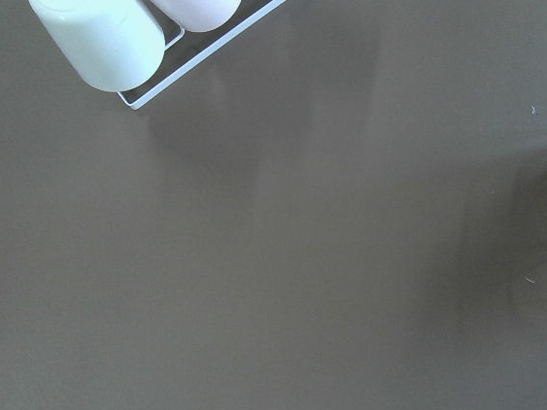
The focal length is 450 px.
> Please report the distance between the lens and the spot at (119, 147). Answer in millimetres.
About 447 mm.
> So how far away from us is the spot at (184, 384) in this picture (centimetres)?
About 42.5 cm.
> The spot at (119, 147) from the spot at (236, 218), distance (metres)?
About 0.135 m.
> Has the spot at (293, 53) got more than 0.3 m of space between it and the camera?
Yes.
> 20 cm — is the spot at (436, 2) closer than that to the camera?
No.
